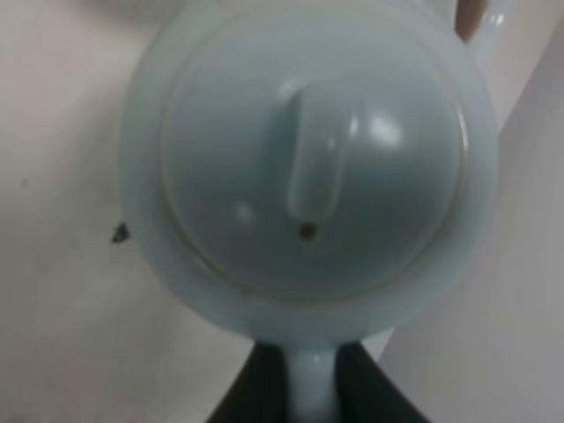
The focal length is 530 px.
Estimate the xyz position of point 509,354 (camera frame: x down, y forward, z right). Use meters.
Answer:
(0.106, 0.409, 0.175)

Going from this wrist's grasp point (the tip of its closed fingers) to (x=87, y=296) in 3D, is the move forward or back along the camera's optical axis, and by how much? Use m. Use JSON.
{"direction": "forward", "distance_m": 0.062}

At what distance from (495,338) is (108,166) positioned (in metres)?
0.351

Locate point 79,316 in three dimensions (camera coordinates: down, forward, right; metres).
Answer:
(0.035, 0.183, -0.068)

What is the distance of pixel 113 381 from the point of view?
0.204 meters

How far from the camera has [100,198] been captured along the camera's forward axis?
17.1 cm

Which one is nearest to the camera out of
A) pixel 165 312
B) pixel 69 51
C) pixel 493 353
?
pixel 69 51

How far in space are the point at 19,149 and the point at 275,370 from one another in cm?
9.7

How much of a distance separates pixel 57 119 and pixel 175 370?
12.3 centimetres

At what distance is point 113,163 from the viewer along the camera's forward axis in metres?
0.169

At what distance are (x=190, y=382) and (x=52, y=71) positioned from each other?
150 millimetres

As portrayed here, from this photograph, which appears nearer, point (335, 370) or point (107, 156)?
point (335, 370)

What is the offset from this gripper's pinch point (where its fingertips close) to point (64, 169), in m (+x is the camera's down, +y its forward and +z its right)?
(-0.044, 0.039, -0.068)

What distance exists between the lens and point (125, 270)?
7.46 inches

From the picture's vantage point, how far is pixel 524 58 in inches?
14.98

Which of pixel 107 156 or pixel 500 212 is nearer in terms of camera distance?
pixel 107 156

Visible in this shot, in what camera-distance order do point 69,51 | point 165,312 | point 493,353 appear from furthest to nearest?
point 493,353 → point 165,312 → point 69,51

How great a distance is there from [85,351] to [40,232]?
2.03 inches

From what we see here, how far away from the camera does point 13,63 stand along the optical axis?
137 mm

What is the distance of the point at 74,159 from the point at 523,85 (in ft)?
1.153

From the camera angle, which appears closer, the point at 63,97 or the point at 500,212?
the point at 63,97

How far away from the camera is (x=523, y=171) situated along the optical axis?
44.9 centimetres

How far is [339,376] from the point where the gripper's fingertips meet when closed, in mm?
22

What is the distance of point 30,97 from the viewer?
5.65 inches

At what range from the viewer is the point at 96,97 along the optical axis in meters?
0.157

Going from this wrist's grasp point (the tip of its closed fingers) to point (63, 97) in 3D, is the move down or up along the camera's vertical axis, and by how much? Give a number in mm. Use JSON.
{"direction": "up", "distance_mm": 64}

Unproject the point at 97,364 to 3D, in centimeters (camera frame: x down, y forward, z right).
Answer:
(5.4, 19.5, -6.7)
